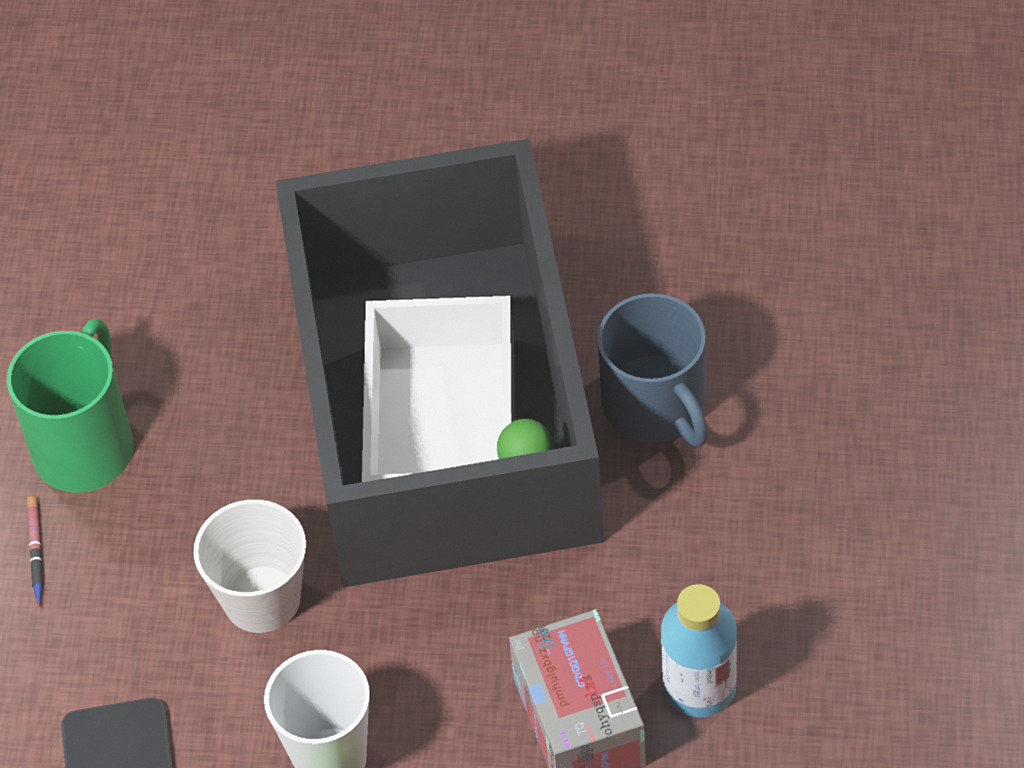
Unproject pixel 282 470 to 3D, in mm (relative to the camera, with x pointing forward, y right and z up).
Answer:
(2497, -177, -67)

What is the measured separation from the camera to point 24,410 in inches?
95.08

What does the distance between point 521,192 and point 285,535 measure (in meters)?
0.332

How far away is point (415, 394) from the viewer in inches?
99.29

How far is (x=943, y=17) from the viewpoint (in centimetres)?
271.1

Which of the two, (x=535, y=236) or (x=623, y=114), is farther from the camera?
(x=623, y=114)

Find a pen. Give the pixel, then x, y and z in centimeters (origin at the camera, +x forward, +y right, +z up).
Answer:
[35, 546], at (246.1, -36.3, -12.4)

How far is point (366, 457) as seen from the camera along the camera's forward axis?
2.425 m

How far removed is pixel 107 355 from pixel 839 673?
1.961ft

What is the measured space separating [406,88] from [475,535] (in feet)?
1.541

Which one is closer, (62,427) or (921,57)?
(62,427)

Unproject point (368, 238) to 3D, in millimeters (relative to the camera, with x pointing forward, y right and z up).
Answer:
(2561, -114, 115)

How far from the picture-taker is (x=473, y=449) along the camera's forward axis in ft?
8.171

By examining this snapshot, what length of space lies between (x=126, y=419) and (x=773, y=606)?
1.697 ft

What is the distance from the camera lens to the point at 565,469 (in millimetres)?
2351

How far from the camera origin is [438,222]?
8.396 feet

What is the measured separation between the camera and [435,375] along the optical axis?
2531 millimetres
